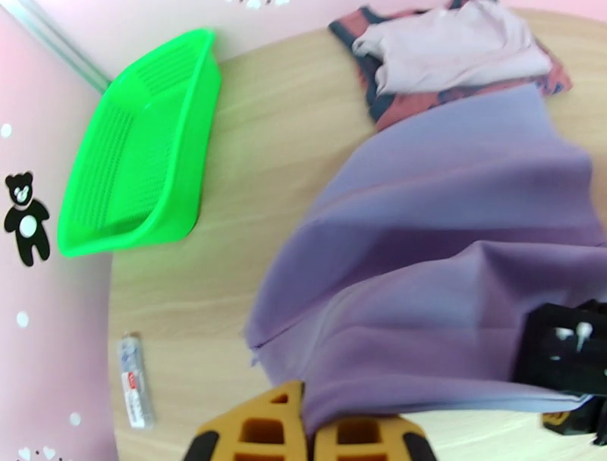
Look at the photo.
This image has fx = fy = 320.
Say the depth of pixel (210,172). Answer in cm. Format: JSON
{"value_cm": 41.4}
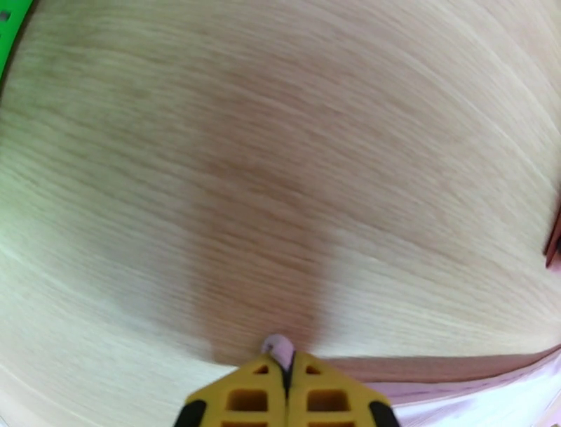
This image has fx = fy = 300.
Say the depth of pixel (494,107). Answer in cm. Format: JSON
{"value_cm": 7.6}
